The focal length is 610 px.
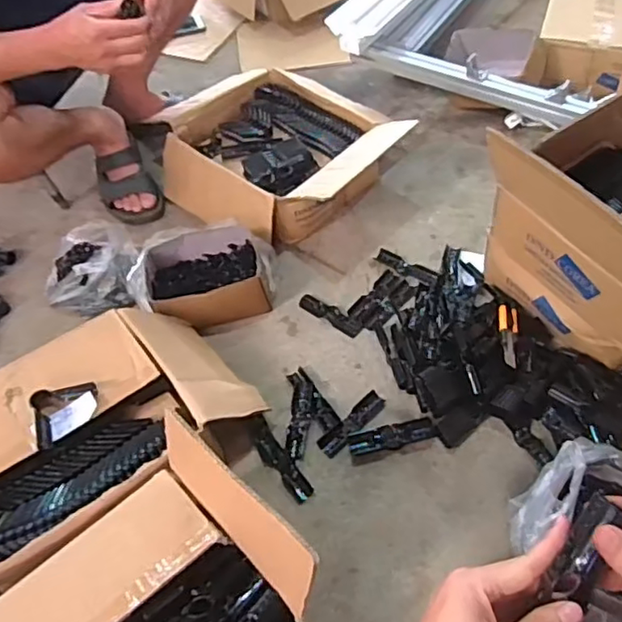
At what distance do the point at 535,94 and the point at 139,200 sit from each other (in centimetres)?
85.5

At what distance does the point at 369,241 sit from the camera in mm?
1234

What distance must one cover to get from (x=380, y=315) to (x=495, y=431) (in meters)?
0.305

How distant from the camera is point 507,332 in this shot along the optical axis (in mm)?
986

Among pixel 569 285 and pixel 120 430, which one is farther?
pixel 120 430

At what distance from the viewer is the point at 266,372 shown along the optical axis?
108.0 centimetres

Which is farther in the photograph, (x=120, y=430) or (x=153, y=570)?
(x=120, y=430)

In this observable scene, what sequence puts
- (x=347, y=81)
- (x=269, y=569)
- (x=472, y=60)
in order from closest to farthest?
(x=269, y=569) < (x=472, y=60) < (x=347, y=81)

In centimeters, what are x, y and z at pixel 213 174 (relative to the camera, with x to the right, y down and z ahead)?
(-17.2, -26.0, 123.8)

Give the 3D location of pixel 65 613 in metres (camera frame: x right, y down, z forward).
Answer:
(-0.268, 0.343, 0.748)

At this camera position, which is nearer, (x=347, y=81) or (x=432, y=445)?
(x=432, y=445)

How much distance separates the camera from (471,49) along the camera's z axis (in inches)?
54.95

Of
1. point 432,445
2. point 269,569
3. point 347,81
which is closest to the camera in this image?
point 269,569

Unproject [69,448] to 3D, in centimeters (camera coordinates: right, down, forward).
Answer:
(-33.5, 20.1, 96.5)

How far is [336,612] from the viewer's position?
850 millimetres

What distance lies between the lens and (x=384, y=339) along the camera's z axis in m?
1.065

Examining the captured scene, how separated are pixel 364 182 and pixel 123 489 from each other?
766mm

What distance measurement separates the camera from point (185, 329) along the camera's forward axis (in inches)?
43.12

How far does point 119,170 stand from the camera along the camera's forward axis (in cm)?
136.8

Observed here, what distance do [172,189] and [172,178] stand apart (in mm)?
21

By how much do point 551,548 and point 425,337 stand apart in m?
0.654

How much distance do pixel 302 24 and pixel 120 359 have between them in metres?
1.145

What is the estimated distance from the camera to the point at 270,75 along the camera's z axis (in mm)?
1383
